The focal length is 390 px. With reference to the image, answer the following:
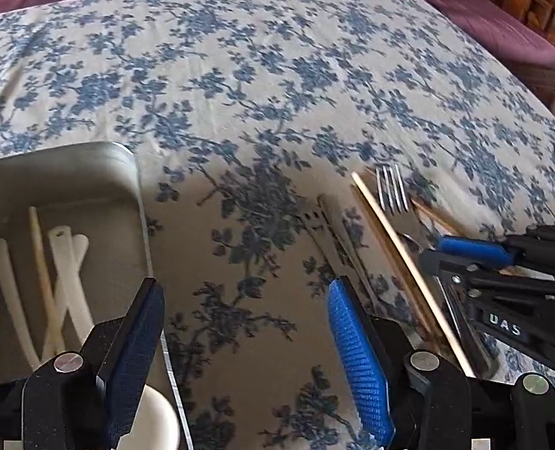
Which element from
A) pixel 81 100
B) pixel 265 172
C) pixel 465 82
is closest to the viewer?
pixel 265 172

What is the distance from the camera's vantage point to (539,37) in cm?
94.1

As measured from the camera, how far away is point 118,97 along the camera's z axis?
1.108 feet

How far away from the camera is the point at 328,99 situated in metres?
0.375

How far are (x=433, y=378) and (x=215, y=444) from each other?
0.152 m

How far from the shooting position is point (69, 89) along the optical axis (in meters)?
0.339

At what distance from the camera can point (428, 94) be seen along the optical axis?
1.365 feet

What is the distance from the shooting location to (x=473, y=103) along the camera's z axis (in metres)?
0.422

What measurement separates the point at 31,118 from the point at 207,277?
236 millimetres

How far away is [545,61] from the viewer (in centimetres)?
90.1

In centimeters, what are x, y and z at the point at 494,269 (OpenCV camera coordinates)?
(13.8, 3.1, 22.2)

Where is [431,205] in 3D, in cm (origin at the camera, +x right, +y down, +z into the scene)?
(12.7, -1.4, 30.6)

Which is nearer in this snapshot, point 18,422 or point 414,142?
point 18,422

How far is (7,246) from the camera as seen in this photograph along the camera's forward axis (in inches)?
8.76

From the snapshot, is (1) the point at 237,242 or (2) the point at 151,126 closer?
(1) the point at 237,242

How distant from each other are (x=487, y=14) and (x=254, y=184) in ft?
3.642

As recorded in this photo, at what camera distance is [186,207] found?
0.273m

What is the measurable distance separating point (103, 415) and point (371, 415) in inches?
2.19

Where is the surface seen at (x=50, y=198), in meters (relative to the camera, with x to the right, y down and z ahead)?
(-0.156, -0.015, 0.239)

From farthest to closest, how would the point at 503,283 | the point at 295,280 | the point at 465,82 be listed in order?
the point at 465,82 → the point at 295,280 → the point at 503,283

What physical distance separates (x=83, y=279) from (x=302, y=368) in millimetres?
143

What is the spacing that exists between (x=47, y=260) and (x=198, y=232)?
10.4 centimetres

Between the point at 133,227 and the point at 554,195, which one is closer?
the point at 133,227
